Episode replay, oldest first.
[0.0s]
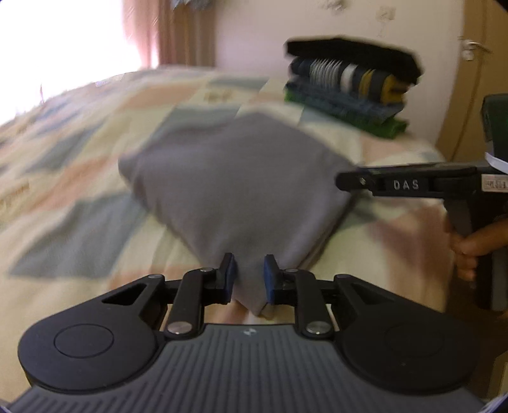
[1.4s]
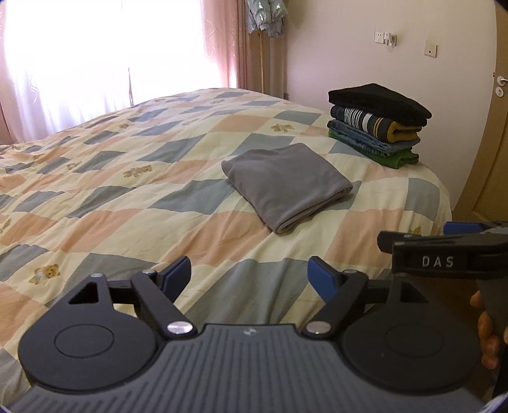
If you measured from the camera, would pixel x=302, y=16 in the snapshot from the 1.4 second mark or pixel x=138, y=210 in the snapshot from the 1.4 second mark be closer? pixel x=138, y=210 in the snapshot from the 1.4 second mark
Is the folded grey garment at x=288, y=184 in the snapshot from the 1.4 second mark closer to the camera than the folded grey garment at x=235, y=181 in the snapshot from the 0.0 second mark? No
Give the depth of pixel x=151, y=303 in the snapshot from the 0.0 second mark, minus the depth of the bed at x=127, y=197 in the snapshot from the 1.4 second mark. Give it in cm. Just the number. -39.6
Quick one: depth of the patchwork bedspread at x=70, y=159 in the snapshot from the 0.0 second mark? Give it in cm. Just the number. 31.1
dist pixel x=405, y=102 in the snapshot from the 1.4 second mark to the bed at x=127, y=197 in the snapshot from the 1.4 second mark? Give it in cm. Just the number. 73.3
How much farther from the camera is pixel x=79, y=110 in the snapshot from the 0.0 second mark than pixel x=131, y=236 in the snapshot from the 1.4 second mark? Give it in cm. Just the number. 15.5
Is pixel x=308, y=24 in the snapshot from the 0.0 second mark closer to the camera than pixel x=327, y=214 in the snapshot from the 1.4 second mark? No
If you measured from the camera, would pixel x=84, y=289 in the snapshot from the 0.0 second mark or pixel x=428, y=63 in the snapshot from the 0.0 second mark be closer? pixel x=84, y=289 in the snapshot from the 0.0 second mark
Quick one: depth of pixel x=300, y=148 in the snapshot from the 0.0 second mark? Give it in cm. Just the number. 25.8
